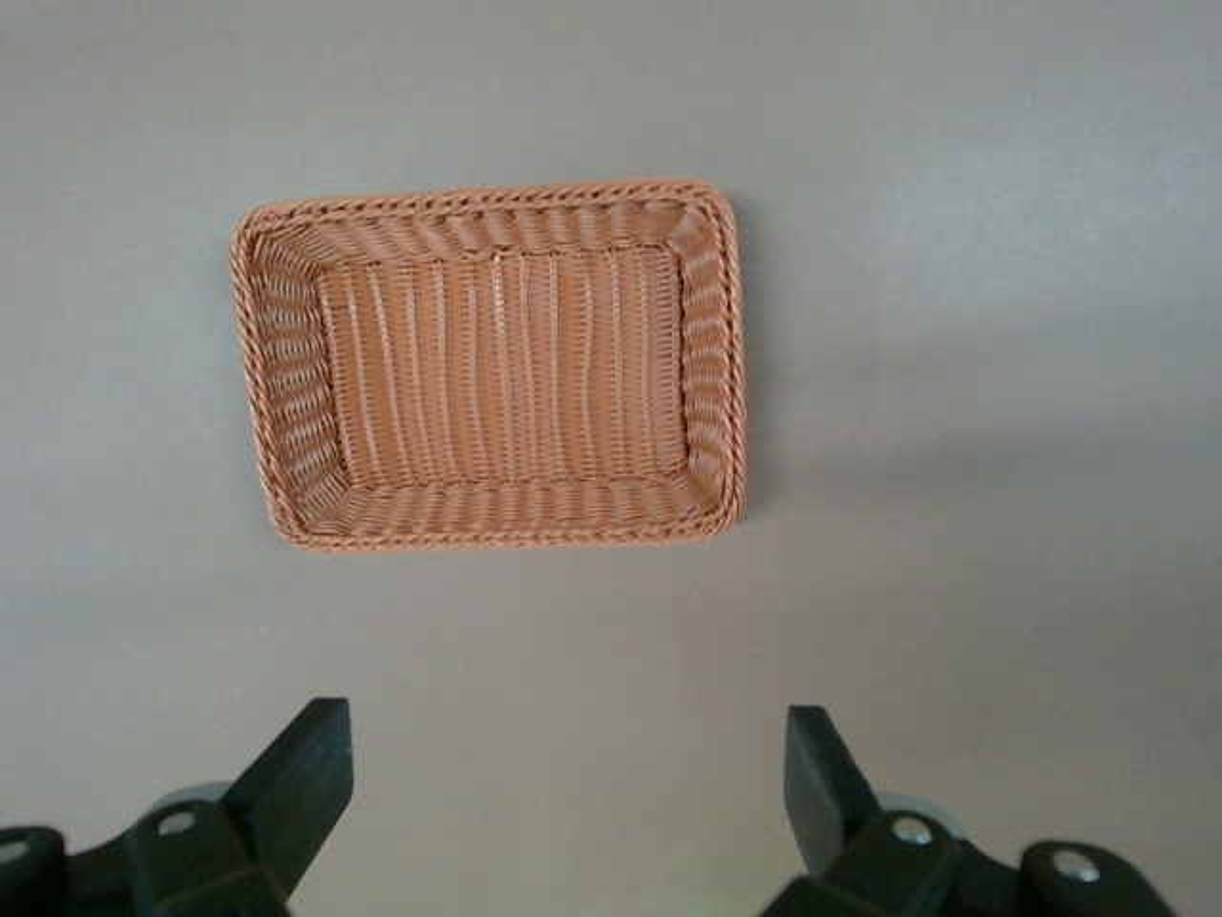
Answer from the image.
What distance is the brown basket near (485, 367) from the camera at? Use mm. 565 millimetres
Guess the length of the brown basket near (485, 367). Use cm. 34.4 centimetres
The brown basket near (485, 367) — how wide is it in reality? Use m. 0.241 metres
